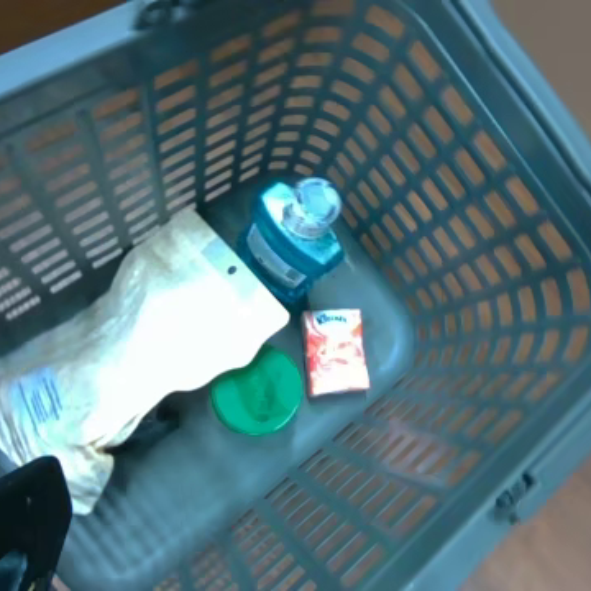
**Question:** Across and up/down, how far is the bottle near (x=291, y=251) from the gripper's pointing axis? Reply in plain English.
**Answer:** In the gripper frame, pointing the fingers straight at the bottle near (x=291, y=251) calls for a shift of 32 mm left and 67 mm down.

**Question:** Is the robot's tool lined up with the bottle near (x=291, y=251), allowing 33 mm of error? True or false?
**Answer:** False

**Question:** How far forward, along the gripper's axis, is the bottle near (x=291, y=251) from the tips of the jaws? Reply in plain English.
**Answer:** The bottle near (x=291, y=251) is 285 mm ahead.

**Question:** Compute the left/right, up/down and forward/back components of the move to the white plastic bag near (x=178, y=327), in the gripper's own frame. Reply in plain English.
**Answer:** You'd move 113 mm left, 114 mm down and 259 mm forward.

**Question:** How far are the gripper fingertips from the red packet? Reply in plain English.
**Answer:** 366 mm from the fingertips.

